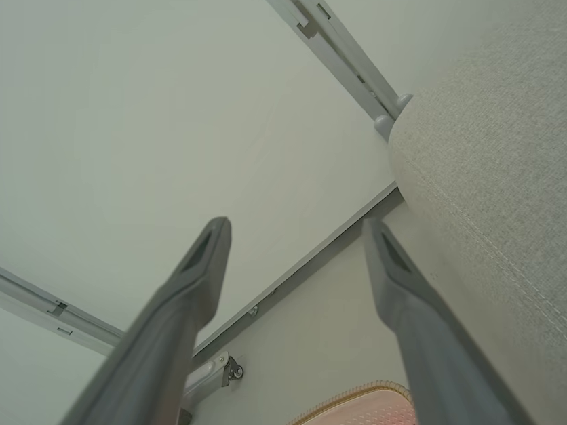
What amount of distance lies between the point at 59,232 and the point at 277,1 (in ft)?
2.487

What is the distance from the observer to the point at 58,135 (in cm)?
72.0

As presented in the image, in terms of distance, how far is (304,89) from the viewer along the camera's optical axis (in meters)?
0.704

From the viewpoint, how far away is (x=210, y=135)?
743 millimetres

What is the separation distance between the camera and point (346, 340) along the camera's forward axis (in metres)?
0.748

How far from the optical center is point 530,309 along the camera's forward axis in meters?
0.223

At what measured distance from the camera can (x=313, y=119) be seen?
0.739 m

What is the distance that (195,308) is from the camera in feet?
0.269

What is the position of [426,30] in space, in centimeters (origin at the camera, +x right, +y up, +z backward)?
(29.2, 36.9, -65.7)

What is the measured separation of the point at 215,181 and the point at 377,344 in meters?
0.507

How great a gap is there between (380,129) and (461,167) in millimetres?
463

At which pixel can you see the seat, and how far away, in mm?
[562, 161], 227 mm

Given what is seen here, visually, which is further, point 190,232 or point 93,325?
point 93,325

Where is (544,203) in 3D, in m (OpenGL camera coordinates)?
(0.181, 0.006, -0.226)

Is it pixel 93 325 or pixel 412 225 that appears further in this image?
pixel 93 325

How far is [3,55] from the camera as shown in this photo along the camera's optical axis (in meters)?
0.634

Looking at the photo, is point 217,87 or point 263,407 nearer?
point 217,87

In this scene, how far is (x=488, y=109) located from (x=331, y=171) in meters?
0.500
